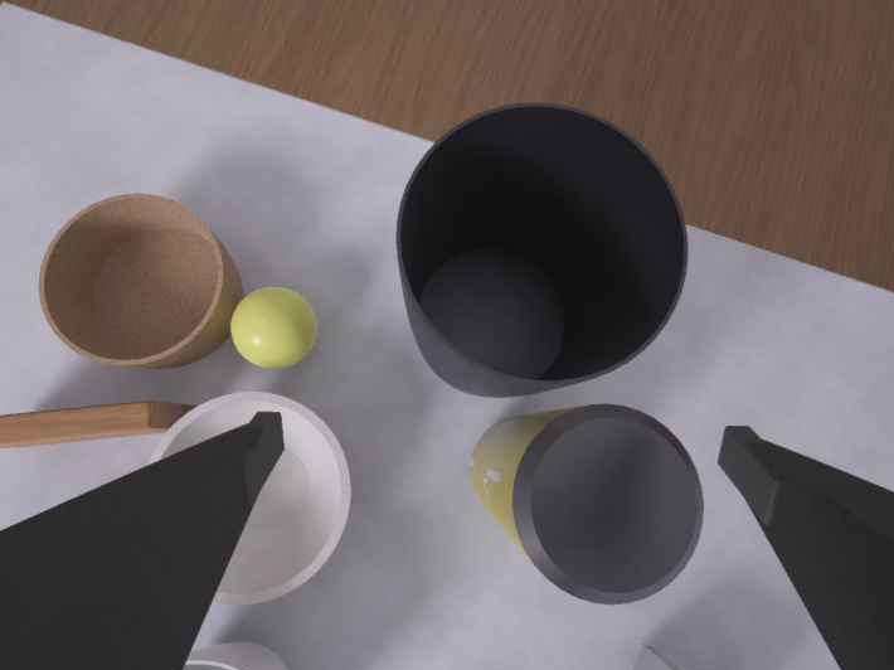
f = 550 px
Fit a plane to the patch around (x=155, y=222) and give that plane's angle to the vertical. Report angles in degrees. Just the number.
6
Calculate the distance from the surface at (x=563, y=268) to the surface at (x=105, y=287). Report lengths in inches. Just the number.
9
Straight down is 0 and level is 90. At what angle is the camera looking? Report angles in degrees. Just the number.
10
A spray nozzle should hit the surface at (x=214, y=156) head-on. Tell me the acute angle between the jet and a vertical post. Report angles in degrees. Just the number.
0
